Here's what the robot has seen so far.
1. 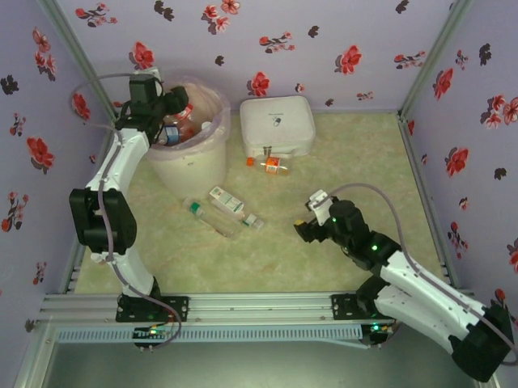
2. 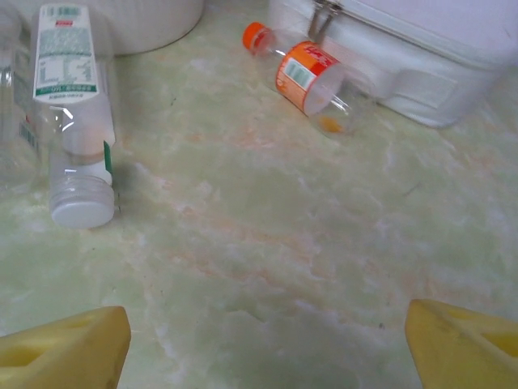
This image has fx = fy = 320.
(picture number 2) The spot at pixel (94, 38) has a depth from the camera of twenty-six centimetres.
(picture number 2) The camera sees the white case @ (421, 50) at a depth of twenty-nine centimetres.
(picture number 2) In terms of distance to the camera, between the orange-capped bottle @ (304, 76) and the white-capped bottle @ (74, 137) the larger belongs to the orange-capped bottle.
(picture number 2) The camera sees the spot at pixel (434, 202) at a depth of thirty centimetres.
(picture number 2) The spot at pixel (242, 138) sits thirty-one centimetres from the camera.
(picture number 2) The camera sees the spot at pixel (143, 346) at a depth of twenty-one centimetres.
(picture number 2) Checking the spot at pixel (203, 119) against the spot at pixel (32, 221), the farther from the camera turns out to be the spot at pixel (203, 119).
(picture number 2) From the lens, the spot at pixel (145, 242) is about twenty-four centimetres away.
